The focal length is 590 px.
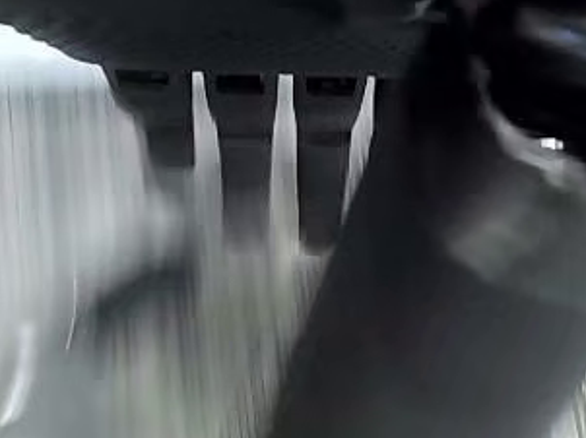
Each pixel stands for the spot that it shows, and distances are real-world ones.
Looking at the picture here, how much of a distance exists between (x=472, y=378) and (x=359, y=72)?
4.3 centimetres

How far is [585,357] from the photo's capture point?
65 millimetres

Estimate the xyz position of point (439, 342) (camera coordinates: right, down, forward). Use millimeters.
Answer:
(17, 14, 68)

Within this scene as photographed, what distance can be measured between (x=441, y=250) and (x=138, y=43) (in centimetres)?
4.7

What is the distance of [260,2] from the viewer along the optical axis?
0.07 metres

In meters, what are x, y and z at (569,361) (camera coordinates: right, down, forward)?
(0.031, 0.016, 0.065)

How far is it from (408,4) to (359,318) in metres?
0.04

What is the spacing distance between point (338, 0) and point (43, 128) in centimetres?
61.9

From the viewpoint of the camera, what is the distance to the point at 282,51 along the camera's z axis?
0.08m

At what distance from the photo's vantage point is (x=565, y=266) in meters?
0.06

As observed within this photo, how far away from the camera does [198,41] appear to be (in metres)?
0.08

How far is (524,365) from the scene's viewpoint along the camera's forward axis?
0.07 meters

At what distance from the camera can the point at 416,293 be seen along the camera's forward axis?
0.222ft

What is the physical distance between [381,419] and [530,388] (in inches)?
0.80

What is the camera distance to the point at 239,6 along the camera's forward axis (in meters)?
0.07

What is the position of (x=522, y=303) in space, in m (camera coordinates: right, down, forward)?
(0.024, 0.009, 0.061)

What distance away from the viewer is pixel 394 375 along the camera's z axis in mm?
74

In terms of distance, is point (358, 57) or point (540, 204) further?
point (358, 57)
